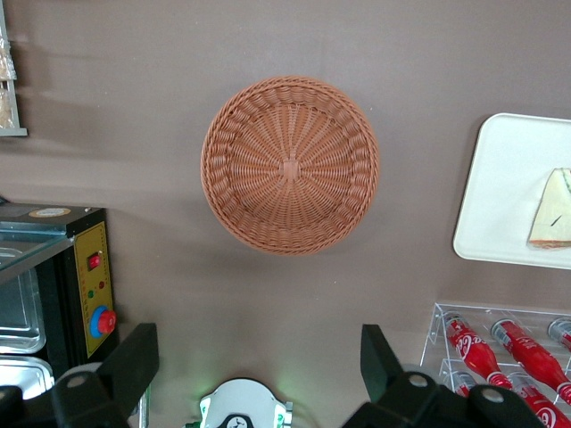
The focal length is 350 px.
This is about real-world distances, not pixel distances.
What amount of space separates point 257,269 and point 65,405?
0.583 metres

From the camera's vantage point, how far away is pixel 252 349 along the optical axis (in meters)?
0.725

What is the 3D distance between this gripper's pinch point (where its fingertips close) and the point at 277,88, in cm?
45.6

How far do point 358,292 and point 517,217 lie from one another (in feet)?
1.063

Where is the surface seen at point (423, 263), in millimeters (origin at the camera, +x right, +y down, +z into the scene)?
(260, 86, 664)

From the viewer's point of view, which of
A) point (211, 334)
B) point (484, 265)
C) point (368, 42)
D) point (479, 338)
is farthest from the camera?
point (211, 334)

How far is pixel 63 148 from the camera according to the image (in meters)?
0.620

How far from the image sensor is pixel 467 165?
0.611 m

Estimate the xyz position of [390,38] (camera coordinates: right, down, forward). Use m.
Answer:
(0.166, -0.292, 0.558)

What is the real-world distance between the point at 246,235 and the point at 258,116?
0.672ft

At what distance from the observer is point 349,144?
590 mm

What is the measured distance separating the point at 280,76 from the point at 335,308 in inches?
17.59

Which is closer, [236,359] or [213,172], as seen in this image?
[213,172]

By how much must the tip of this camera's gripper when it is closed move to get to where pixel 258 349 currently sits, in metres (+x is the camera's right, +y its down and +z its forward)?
(-0.050, 0.224, 0.562)

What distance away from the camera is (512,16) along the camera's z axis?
0.545 metres

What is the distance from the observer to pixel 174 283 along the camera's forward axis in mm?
688

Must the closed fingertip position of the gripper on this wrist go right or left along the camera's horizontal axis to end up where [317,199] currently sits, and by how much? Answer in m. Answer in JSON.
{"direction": "right", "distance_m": 0.064}

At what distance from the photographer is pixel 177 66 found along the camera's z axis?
577 mm

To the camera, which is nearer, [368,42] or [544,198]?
[368,42]

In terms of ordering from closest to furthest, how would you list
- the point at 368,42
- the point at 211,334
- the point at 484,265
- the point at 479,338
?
the point at 368,42, the point at 479,338, the point at 484,265, the point at 211,334

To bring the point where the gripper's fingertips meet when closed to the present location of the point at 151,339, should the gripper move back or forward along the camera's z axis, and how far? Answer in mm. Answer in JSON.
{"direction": "back", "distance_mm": 21}

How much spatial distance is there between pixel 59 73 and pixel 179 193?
281 mm

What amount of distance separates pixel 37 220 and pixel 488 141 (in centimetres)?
76.3

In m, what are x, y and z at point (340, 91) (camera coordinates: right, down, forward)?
(0.081, -0.197, 0.533)

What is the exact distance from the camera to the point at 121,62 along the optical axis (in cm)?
57.8

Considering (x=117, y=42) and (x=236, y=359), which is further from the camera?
(x=236, y=359)

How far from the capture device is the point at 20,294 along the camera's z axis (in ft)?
1.906
